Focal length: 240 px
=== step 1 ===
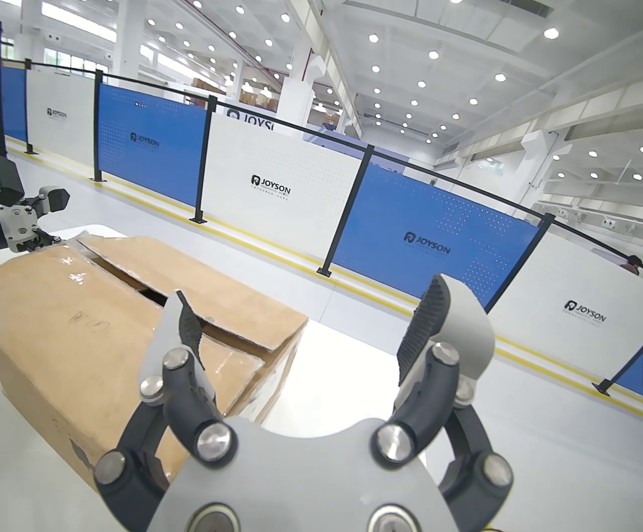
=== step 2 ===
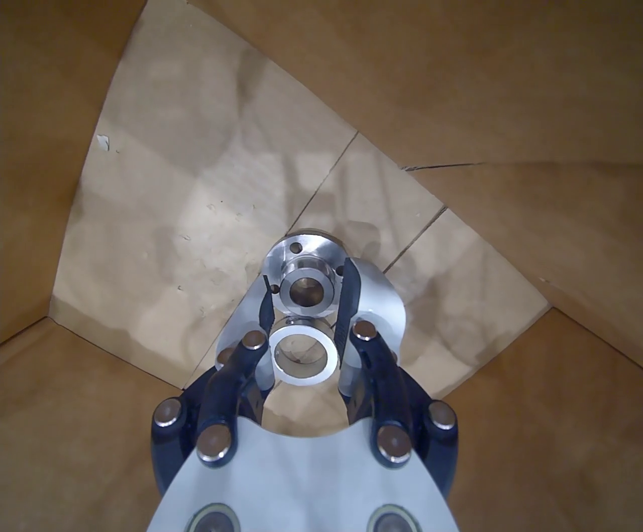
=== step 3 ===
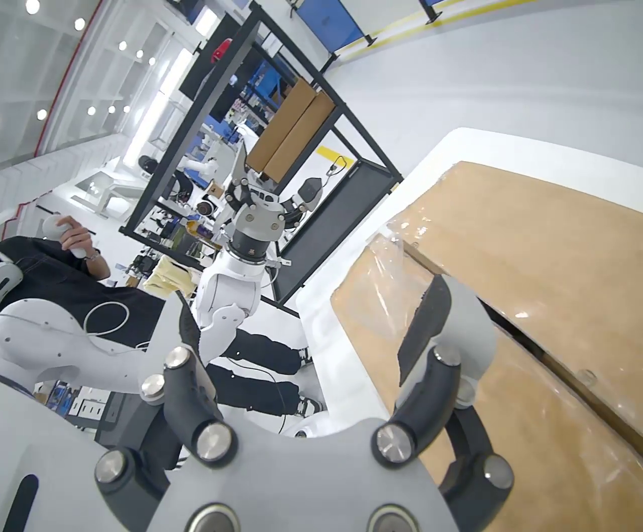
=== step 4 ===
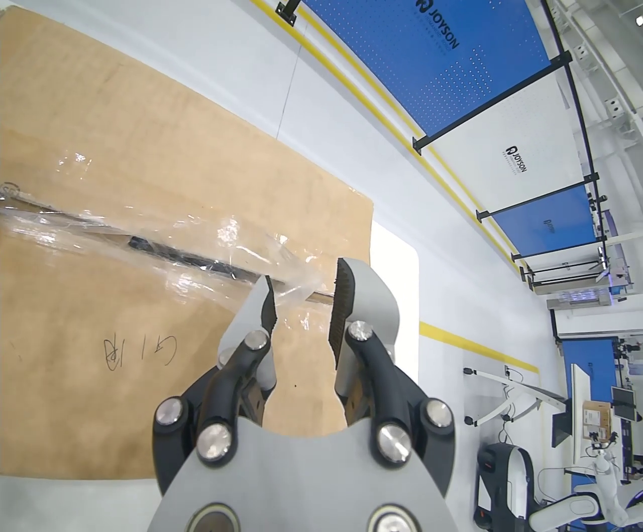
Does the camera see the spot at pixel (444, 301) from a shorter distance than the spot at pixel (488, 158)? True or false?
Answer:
true
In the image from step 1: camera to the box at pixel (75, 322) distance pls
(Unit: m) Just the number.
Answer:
0.23
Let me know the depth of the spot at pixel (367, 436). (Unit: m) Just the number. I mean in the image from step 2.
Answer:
0.06
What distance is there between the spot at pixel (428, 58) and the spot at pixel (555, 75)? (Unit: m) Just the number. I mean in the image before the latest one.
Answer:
1.28
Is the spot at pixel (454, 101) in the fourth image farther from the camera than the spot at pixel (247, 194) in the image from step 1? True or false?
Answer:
false
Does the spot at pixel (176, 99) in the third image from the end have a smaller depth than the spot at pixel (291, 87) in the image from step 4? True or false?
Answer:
true
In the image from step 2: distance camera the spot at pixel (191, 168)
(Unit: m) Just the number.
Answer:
0.14
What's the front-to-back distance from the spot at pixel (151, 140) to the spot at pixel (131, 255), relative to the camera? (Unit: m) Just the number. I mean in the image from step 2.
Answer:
0.02
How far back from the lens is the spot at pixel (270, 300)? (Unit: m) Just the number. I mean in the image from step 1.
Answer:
0.37
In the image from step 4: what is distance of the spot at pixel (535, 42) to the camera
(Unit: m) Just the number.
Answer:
1.32
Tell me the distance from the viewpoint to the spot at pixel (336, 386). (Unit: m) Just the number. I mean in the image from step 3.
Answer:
0.48
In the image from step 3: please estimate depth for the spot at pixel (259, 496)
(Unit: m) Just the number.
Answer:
0.06
